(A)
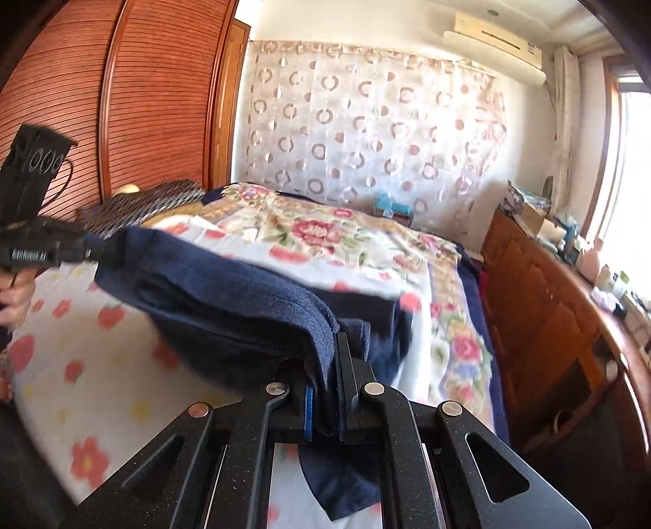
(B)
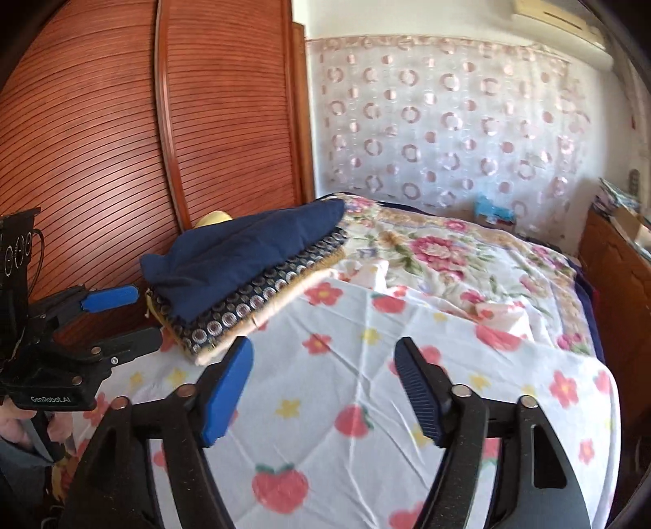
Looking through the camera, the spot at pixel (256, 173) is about 103.2 cm away.
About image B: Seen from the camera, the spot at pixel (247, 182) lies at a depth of 100.3 cm.
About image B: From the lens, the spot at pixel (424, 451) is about 19.7 cm away.
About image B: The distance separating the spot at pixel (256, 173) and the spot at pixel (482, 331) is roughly 104.6 cm.
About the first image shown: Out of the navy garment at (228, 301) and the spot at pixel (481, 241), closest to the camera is the navy garment at (228, 301).
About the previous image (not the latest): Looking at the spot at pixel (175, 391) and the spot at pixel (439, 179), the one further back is the spot at pixel (439, 179).
